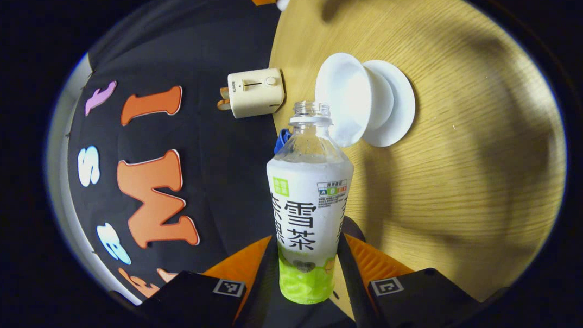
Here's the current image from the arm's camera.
### The surface at (271, 108) is it farther from camera than the surface at (334, 253)?
Options: No | Yes
Yes

### Report the point-to-point distance between the surface at (299, 259) and the surface at (302, 133).
Options: 4 inches | 2 inches
4 inches

### Which is nearest the camera out of the surface at (185, 220) and the white saucer at (400, 102)?
Options: the white saucer at (400, 102) | the surface at (185, 220)
the white saucer at (400, 102)

### i need the depth for the surface at (299, 259)
Options: 2 inches | 4 inches
4 inches

### Can you tell how far the surface at (338, 156) is from the camera?
Options: 4 inches | 3 inches
4 inches

### How far away does the surface at (302, 133) sit from the point where this was shot?
Options: 4 inches | 2 inches | 9 inches | 20 inches
4 inches

### What is the true 3D distance from the surface at (271, 108) to the white saucer at (400, 102)?
Options: 7 inches | 21 inches | 12 inches | 36 inches
21 inches

